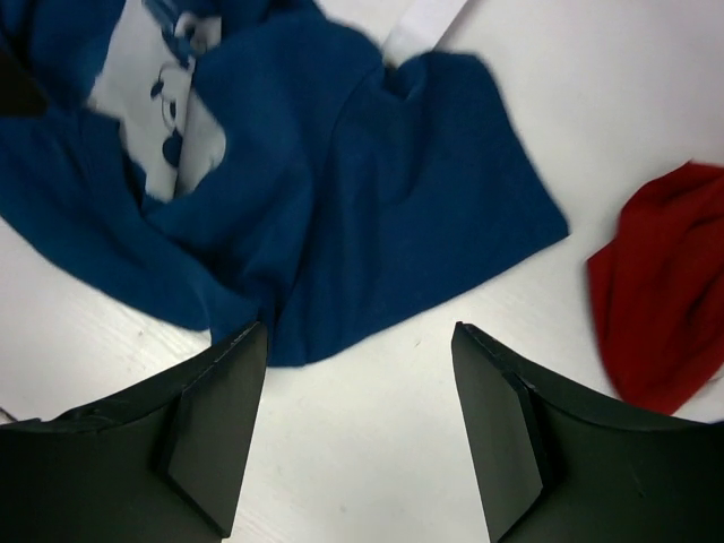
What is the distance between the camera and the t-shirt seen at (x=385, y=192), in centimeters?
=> Looks like 30.7 cm.
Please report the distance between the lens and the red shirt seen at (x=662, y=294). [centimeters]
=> It's about 29.7 cm away.
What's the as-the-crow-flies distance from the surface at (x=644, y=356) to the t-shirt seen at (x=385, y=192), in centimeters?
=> Estimated: 20.9 cm.
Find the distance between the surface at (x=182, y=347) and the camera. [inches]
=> Approximately 12.5 in.
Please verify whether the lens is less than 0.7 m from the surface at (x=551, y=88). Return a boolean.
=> true
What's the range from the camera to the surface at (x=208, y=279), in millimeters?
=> Somewhere near 269 mm.
